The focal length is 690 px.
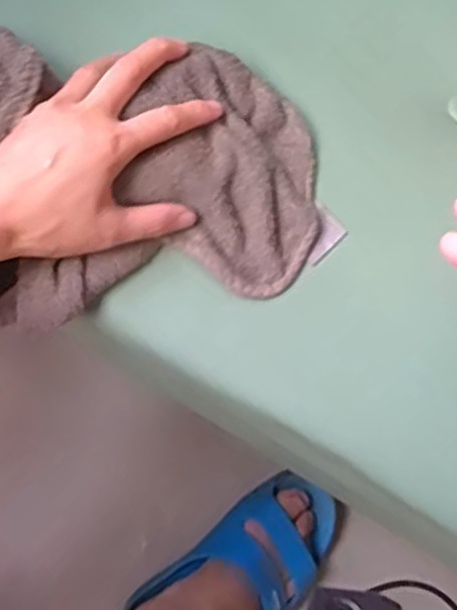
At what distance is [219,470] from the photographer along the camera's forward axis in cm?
80.5

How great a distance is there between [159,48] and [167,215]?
0.330 feet

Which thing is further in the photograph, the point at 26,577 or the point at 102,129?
the point at 26,577

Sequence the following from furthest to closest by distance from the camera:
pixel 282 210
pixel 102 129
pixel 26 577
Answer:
pixel 26 577, pixel 282 210, pixel 102 129

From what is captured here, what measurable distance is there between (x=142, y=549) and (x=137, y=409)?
15.3 cm

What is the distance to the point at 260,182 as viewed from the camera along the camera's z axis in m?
0.412

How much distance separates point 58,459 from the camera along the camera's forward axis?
0.842m

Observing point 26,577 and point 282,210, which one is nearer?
point 282,210

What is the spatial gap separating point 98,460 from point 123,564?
11.6 centimetres

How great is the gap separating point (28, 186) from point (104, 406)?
21.54 inches

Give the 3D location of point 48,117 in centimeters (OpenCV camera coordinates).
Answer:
(-10.2, -10.6, 36.9)

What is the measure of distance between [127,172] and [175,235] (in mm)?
52

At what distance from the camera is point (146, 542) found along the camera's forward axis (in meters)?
0.785

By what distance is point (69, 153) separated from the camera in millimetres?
357

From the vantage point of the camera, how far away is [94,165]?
0.361 m

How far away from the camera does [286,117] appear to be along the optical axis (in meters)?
0.445

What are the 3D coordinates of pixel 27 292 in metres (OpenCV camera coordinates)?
(-0.115, -0.008, 0.386)

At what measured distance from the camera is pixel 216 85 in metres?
0.421

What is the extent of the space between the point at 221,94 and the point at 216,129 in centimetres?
2.7

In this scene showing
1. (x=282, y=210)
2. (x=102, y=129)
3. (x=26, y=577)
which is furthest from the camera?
(x=26, y=577)

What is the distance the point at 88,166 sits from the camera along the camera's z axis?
0.360 m

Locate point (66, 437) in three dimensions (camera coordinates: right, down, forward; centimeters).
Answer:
(-20.0, 15.5, 85.2)
